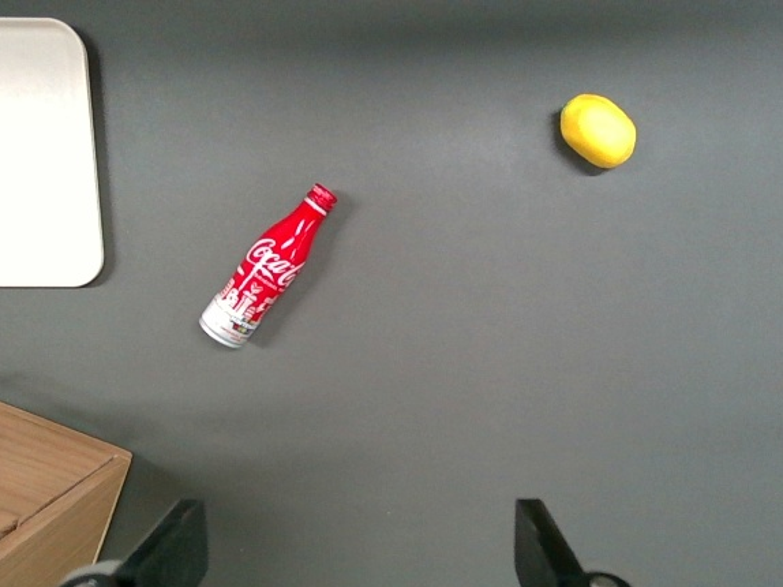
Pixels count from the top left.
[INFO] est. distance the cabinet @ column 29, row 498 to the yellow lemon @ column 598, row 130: 25 in
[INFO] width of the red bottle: 2 in
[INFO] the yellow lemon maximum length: 3 in
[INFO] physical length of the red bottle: 8 in
